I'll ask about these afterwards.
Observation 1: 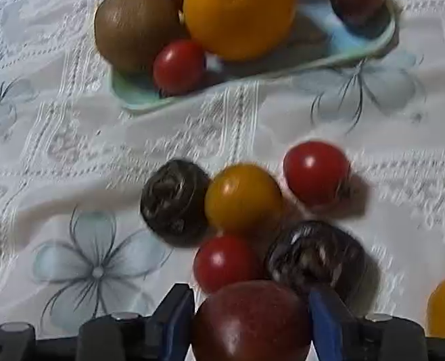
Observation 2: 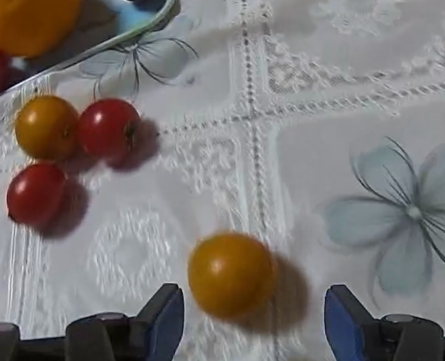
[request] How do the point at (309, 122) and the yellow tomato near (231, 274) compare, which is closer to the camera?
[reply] yellow tomato near (231, 274)
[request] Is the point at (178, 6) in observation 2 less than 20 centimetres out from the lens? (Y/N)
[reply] N
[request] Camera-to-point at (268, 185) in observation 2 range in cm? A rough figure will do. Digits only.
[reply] 24
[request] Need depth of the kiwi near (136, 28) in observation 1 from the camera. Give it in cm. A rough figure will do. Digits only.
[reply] 31
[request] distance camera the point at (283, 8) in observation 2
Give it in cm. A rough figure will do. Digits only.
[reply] 28
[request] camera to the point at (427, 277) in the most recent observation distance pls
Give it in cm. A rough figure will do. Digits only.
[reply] 21
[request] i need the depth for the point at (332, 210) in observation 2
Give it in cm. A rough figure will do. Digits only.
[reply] 23
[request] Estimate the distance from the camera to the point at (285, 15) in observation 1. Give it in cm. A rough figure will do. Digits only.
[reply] 29
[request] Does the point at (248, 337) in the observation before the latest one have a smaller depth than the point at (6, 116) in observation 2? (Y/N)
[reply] Y
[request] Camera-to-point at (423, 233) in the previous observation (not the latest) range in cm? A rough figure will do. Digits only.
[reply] 22
